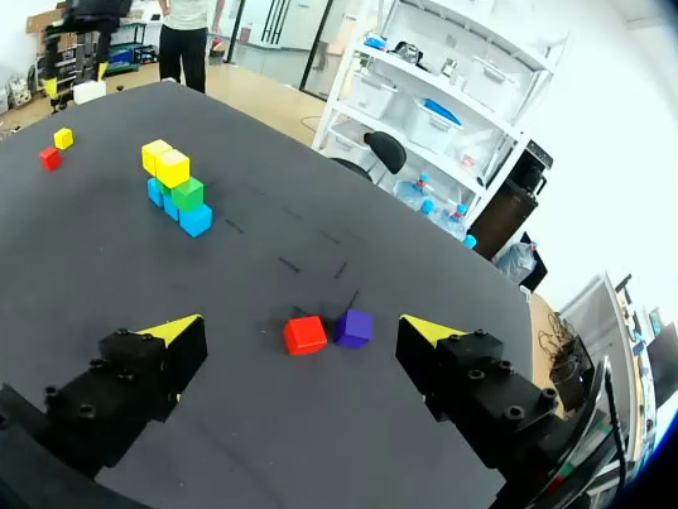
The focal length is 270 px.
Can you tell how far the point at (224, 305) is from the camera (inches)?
Around 10.2 inches

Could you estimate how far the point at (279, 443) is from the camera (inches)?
Around 7.5 inches

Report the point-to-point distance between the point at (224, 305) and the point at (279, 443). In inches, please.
Around 6.0 inches

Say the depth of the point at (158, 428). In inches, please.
Around 6.0 inches

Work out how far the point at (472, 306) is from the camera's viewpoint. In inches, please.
Around 16.1 inches

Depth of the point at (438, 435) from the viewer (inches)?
Around 9.6 inches

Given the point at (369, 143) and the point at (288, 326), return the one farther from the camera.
The point at (369, 143)

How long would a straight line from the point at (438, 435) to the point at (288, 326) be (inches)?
Around 8.7 inches

